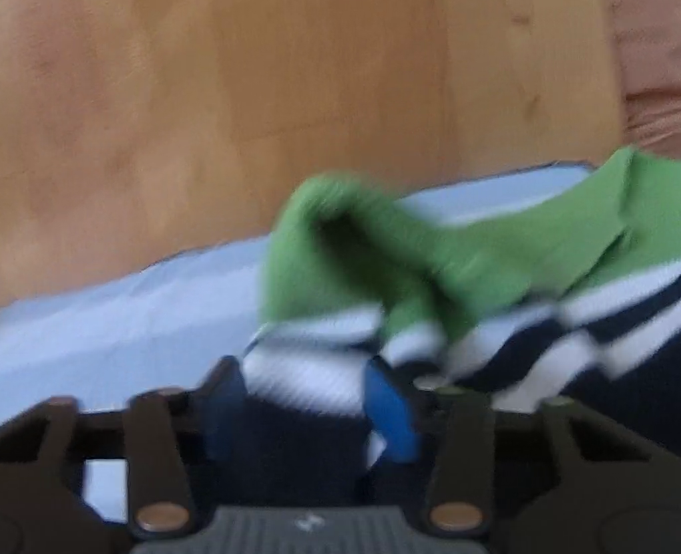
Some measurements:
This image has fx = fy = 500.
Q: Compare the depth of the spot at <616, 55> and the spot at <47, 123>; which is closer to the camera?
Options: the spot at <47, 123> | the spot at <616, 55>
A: the spot at <47, 123>
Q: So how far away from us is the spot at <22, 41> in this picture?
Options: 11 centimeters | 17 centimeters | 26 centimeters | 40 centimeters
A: 26 centimeters
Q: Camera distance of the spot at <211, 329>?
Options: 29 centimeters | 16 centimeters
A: 29 centimeters
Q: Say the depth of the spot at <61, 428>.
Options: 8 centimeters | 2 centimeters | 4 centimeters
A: 8 centimeters
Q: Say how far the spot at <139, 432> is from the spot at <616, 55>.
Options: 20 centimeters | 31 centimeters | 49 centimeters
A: 49 centimeters
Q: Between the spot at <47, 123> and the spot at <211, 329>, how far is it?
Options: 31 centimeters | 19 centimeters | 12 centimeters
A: 19 centimeters
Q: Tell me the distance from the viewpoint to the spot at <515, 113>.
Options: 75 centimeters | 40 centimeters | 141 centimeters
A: 40 centimeters
